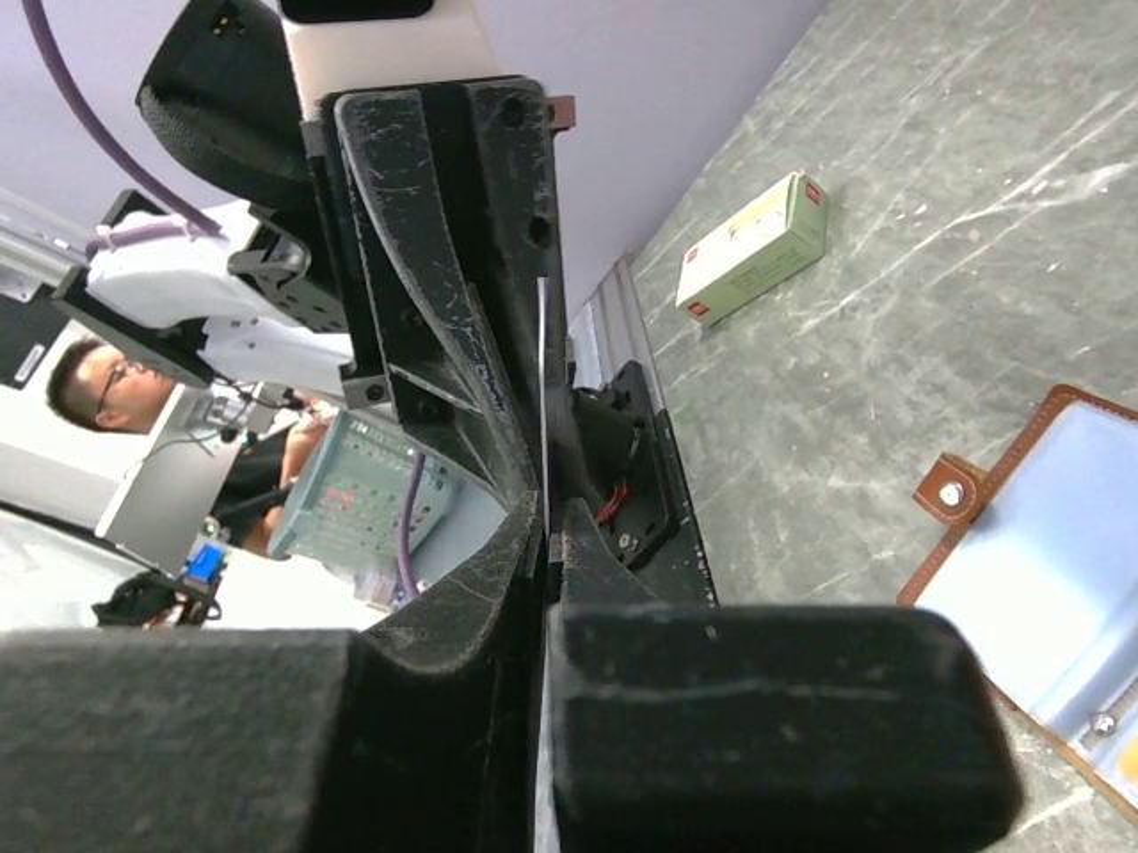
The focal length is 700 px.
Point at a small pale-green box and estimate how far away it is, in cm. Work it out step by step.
Pixel: (776, 235)
Edge pixels: (678, 306), (827, 200)
Span in the image = sqrt((827 - 678)^2 + (306 - 200)^2) = 183 px
Physical span ≈ 12.2 cm
Depth = focal length * physical span / span in the image = 700 * 12.2 / 183 = 46.7 cm
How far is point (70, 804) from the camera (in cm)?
2.9
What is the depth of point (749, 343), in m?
0.469
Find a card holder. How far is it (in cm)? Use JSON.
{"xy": [1014, 567], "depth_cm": 23.7}
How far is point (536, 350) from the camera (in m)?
0.181
